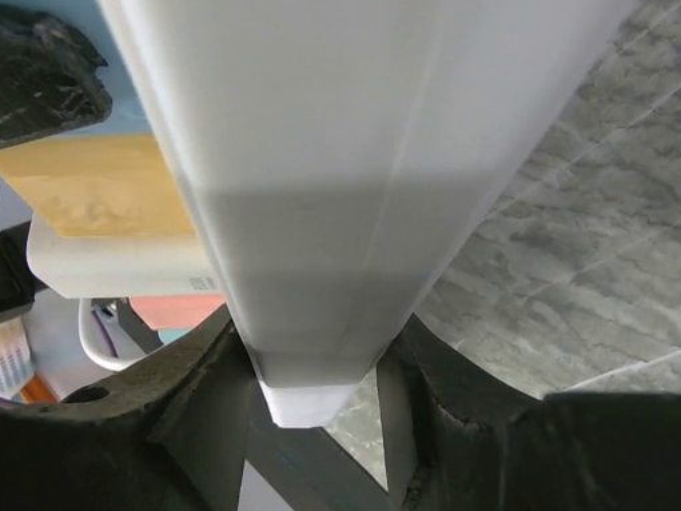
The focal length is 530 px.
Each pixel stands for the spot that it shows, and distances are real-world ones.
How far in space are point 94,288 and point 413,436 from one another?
114 millimetres

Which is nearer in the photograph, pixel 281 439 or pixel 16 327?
pixel 281 439

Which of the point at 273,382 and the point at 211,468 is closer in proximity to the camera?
the point at 211,468

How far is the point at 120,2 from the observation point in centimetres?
3.3

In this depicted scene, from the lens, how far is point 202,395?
8.5 centimetres

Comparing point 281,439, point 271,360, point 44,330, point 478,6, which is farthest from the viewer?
point 44,330

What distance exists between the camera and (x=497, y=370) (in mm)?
239

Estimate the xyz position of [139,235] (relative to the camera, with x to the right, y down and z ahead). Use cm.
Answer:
(-5.5, -0.5, 14.2)

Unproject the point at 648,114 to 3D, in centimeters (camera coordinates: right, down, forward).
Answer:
(9.4, -4.3, 15.8)

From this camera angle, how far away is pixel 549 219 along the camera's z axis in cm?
19.3

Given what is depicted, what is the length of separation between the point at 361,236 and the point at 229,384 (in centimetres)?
5.6

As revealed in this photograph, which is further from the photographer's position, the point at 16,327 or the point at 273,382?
the point at 16,327

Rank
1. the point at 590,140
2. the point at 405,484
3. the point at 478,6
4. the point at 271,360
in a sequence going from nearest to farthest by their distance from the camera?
1. the point at 478,6
2. the point at 405,484
3. the point at 271,360
4. the point at 590,140

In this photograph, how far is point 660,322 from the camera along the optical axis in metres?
0.182

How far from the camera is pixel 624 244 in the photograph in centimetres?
17.9

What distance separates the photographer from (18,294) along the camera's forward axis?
429mm

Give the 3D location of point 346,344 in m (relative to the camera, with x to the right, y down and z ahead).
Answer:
(0.001, 0.018, 0.106)

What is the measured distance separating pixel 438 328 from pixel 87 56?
0.202m

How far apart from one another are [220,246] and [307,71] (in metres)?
0.033

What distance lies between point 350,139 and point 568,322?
0.186m

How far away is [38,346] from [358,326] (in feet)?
2.954

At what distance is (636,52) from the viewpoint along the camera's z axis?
15.3cm

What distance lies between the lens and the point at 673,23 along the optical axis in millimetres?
144
